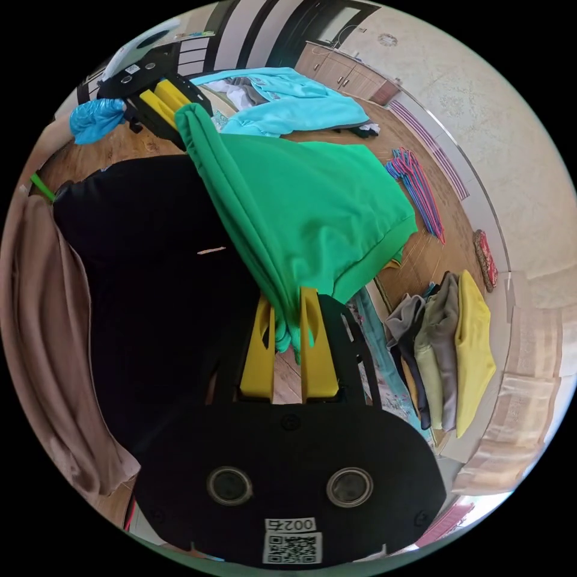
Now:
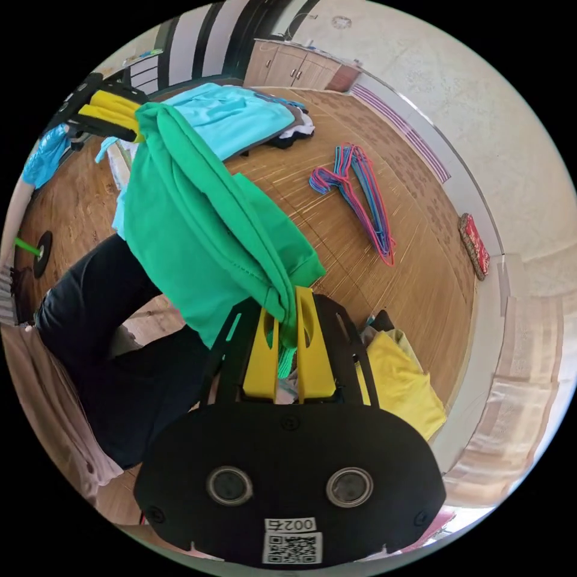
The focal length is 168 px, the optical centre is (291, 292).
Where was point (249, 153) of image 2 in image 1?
[341, 131]
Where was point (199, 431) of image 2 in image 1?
on the gripper
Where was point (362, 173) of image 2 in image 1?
[415, 174]
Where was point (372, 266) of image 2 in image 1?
[428, 244]
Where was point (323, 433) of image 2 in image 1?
on the gripper
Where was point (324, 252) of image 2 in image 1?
hidden
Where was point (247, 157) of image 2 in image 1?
[339, 133]
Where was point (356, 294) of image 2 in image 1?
[422, 261]
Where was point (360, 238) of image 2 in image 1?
[419, 221]
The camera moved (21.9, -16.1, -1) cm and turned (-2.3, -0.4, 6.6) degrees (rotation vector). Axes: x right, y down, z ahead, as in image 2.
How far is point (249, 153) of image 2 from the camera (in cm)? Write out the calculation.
Match in image 1: (341, 131)
Lens distortion: too large to triangulate
Depth ≈ 37.1 cm
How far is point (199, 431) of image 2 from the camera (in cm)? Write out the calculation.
Match in image 1: it moves with the camera, so can't triangulate
Depth ≈ 3.9 cm
